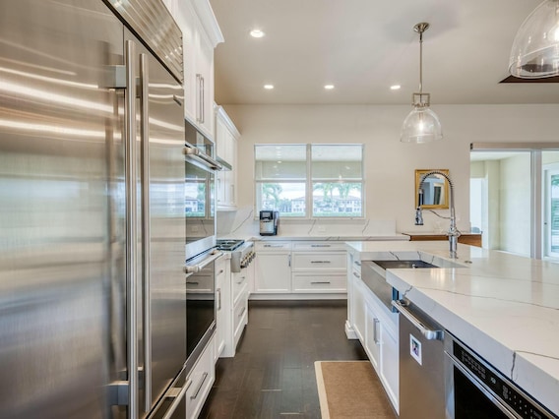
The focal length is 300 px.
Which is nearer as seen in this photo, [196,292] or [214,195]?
[196,292]

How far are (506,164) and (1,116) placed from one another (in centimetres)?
622

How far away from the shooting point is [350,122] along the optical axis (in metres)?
4.72

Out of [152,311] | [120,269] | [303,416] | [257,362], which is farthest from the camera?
[257,362]

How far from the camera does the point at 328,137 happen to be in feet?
15.5

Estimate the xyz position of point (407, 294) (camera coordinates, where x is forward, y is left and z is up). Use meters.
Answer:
(1.24, -0.54, -0.36)

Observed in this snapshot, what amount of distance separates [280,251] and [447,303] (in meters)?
3.31

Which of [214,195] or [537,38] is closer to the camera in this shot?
[537,38]

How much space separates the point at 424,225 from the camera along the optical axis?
4663 mm

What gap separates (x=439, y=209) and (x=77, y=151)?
5.00 m

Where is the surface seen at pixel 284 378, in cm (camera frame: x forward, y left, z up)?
(227, -4, -128)

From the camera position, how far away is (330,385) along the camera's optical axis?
2157 millimetres

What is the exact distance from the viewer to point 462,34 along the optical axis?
2756mm

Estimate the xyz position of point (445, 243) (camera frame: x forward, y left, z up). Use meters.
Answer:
(2.64, -1.50, -0.31)

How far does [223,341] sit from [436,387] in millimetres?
1872

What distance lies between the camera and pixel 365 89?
406cm

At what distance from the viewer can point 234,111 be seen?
4.76 meters

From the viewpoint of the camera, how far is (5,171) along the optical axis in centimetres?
49

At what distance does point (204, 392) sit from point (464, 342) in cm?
162

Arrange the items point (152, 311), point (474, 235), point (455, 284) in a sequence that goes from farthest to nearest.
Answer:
point (474, 235) → point (455, 284) → point (152, 311)

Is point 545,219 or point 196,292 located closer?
point 196,292

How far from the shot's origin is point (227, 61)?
3.33m

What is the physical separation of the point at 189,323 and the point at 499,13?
333 cm
